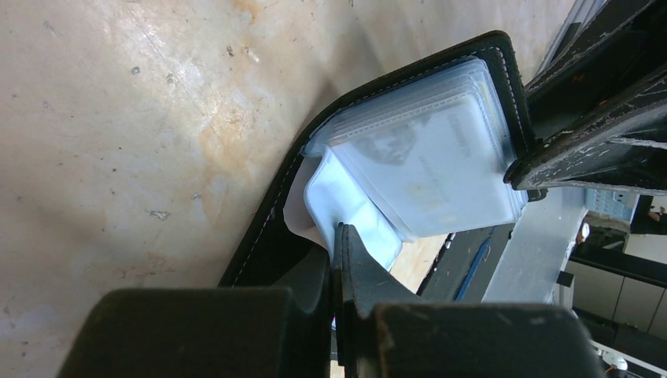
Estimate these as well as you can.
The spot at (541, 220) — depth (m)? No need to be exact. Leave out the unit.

0.46

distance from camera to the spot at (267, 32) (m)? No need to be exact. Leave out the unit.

0.11

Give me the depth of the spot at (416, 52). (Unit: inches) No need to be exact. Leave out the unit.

7

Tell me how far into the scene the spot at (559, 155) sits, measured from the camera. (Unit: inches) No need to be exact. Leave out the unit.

5

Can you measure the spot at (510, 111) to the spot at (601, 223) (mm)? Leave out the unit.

4736

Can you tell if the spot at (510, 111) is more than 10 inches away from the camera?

No

